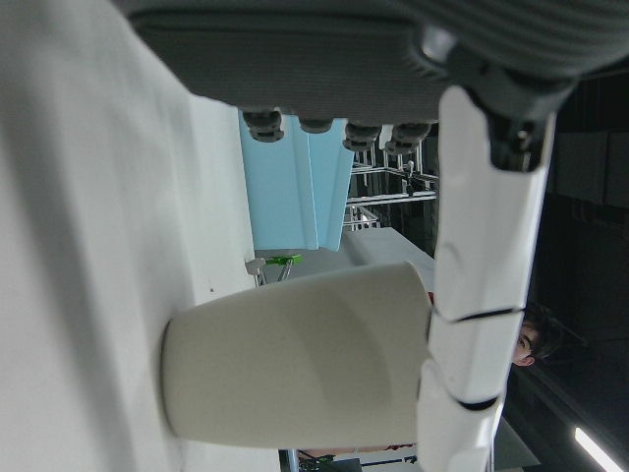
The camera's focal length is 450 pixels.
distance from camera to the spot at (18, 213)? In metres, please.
0.096m
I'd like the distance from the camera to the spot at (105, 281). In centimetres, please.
13.5cm
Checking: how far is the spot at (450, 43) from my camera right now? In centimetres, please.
7.4cm
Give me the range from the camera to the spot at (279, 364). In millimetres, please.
165mm
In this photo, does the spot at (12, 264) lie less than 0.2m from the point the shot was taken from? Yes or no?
yes
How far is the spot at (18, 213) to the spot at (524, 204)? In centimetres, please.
10.0cm
